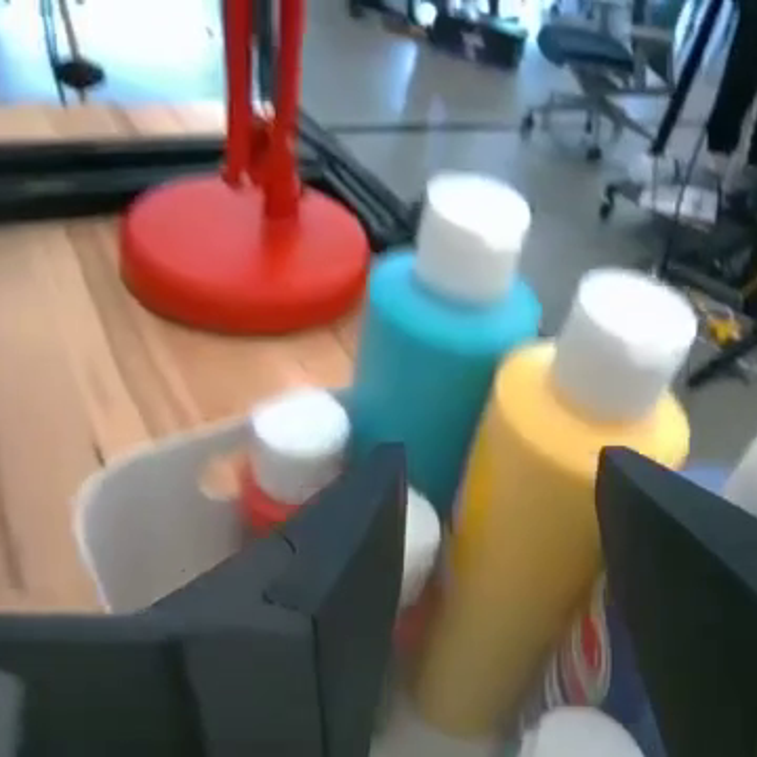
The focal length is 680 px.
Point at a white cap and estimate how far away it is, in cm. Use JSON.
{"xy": [629, 329], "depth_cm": 14.1}
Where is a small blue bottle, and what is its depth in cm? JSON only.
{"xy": [451, 303], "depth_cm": 17.9}
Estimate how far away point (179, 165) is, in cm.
48.1
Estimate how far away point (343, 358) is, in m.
0.38
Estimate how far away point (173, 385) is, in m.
0.33
